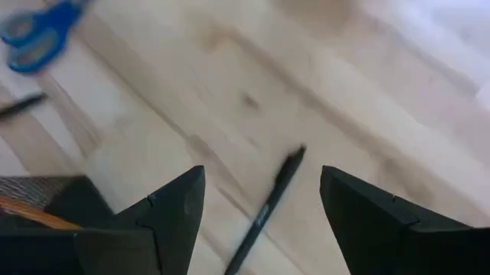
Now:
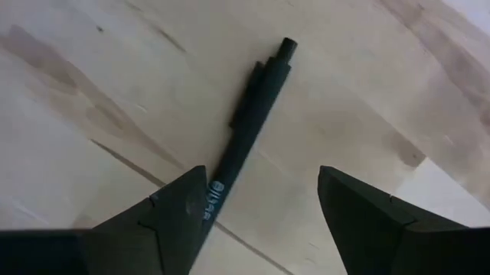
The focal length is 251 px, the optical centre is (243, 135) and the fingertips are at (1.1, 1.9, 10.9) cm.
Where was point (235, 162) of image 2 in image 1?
[276, 196]
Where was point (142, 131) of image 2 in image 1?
[236, 179]
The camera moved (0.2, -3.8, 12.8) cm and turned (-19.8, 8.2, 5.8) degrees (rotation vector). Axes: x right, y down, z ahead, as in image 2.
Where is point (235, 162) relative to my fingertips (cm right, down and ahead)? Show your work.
Same point in image 1: (276, 196)
Lens distortion: small
Corrected for the turn = (276, 196) rotated by (19.8, -8.2, -5.8) degrees = (241, 106)
Shift in y = 106 - 162 = -56 px
Pixels from centre = 106 - 135 = -29 px
Depth = (focal length · move down - pixels from centre · move ahead) / shift = (251 · (-3.8) - (-29) · 12.8) / (-56) = (-953.8 - (-371.2)) / (-56) = -582.6 / (-56) = 10.4 cm
Right of the camera = (x - centre x) · depth / focal length = (235 - 243) · 10.4 / 251 = -0.3 cm
Down from the camera = (y - centre y) · depth / focal length = (162 - 135) · 10.4 / 251 = 1.1 cm
From the fingertips = (right, down, depth) - fingertips = (-0.3, 1.1, 10.4) - (1.1, 1.9, 10.9) = (-1.4, -0.8, -0.5) cm
Between the fingers? yes
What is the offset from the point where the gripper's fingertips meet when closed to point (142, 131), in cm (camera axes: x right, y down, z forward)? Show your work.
Same point in image 1: (236, 179)
Lens distortion: small
Corrected for the turn = (236, 179) rotated by (19.8, -8.2, -5.8) degrees = (199, 94)
Shift in x = 199 - 142 = 57 px
Pixels from centre = 199 - 243 = -44 px
Depth = (focal length · move right - pixels from centre · move ahead) / shift = (251 · 0.2 - (-44) · 12.8) / 57 = (50.2 - (-563.2)) / 57 = 613.4 / 57 = 10.8 cm
Right of the camera = (x - centre x) · depth / focal length = (142 - 243) · 10.8 / 251 = -4.3 cm
Down from the camera = (y - centre y) · depth / focal length = (131 - 135) · 10.8 / 251 = -0.2 cm
From the fingertips = (right, down, depth) - fingertips = (-4.3, -0.2, 10.8) - (1.1, 1.9, 10.9) = (-5.4, -2.1, -0.1) cm
Between the fingers? no
